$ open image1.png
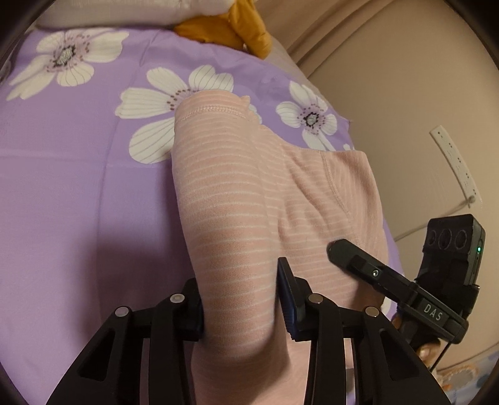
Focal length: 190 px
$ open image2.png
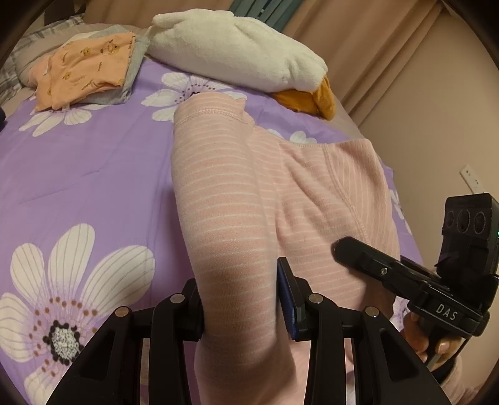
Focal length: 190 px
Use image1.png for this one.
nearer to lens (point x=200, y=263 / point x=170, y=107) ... point x=200, y=263
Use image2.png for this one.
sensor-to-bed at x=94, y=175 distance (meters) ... 0.20
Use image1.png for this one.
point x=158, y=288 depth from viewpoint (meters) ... 0.12
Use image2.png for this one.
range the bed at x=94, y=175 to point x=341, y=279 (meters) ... 0.30
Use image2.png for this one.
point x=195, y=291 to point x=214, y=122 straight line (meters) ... 0.10
